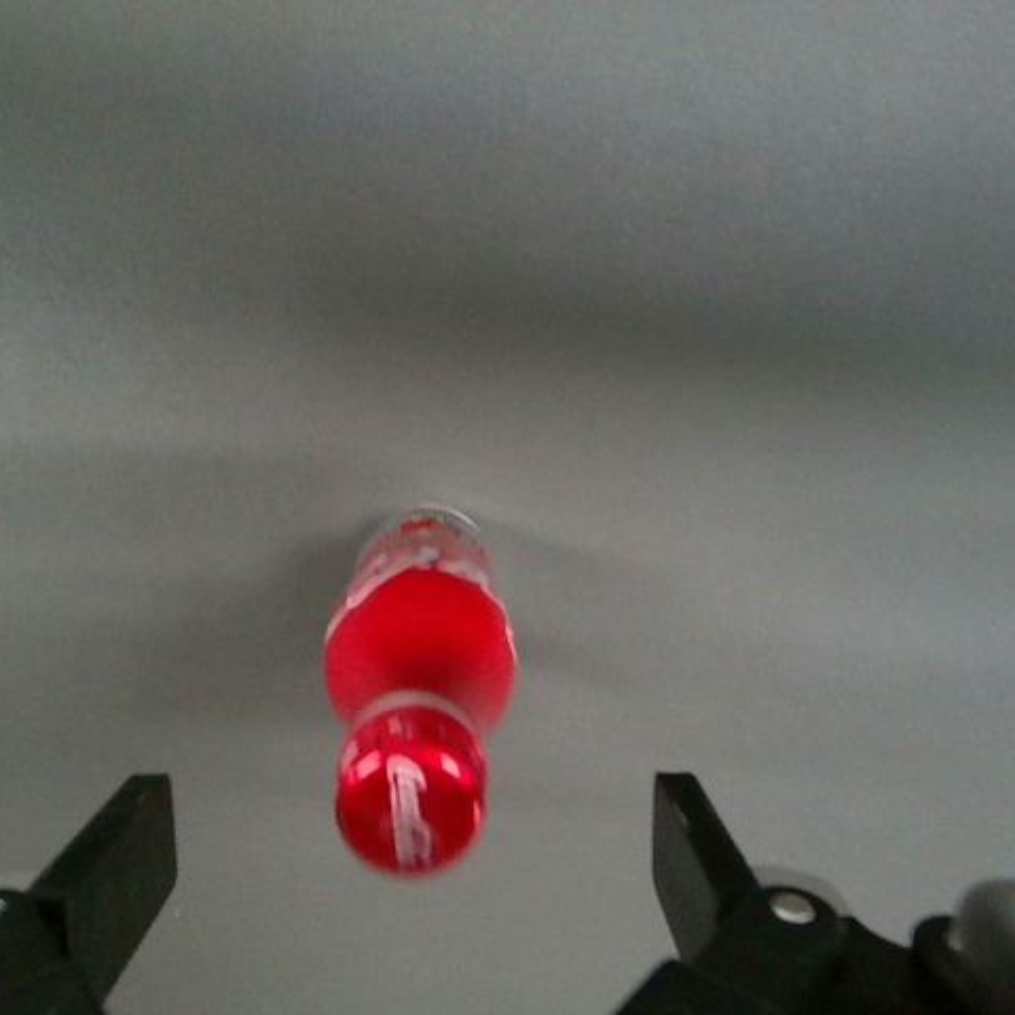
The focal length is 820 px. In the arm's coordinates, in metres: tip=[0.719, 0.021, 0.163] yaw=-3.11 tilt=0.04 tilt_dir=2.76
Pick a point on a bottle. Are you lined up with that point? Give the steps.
Bottle: pixel (415, 646)
Going straight down, the gripper lands at: (404, 788)
Offset right in the image ≈ 0.002 m
Offset up in the image ≈ 0.020 m
Image right, in the arm's axes = (cos(yaw), sin(yaw)) = (cos(-3.11), sin(-3.11)) = (-1.000, -0.032)
Image up, in the arm's axes = (-sin(yaw), cos(yaw)) = (0.032, -1.000)
Move = offset right * image right + offset up * image up = 0.002 * (-1.000, -0.032) + 0.020 * (0.032, -1.000) = (-0.001, -0.020) m
New position = tip + move = (0.719, 0.021) + (-0.001, -0.020) = (0.718, 0.001) m
Distance to move = sqrt((-0.001)^2 + (-0.020)^2) = 0.02002 m
Lined up (within 0.02 m)? 0.02002 >= 0.02, so no
